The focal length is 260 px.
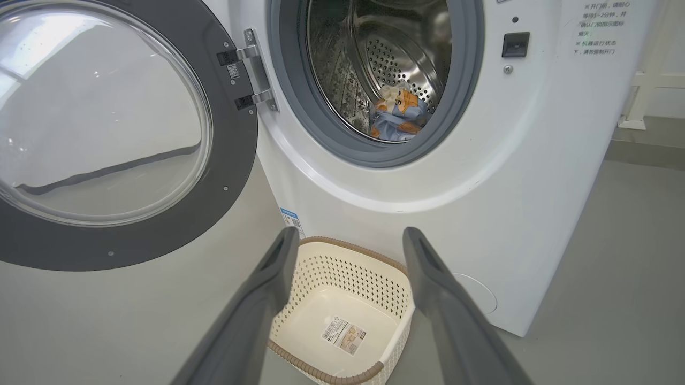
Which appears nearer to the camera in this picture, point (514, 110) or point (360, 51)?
point (514, 110)

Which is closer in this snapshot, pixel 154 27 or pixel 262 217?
pixel 154 27

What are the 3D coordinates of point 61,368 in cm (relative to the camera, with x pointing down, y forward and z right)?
(38.0, 52.3, -60.1)

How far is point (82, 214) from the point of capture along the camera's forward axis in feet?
1.149

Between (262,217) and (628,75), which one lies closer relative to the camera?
(628,75)

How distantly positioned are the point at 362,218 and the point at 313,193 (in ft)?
0.388

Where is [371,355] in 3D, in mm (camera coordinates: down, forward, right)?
(286, 454, 53)

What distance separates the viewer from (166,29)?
1.140 ft

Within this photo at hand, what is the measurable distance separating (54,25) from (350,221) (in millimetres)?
494

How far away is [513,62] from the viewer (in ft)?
0.807

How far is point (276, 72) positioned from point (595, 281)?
71.1 centimetres

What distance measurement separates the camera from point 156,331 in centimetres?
57.4

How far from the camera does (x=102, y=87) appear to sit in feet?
1.064

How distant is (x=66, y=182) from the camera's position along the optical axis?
32.8cm

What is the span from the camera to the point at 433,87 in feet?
2.031

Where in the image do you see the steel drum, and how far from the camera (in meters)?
(396, 59), 0.626 meters

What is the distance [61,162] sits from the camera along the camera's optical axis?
0.320 meters
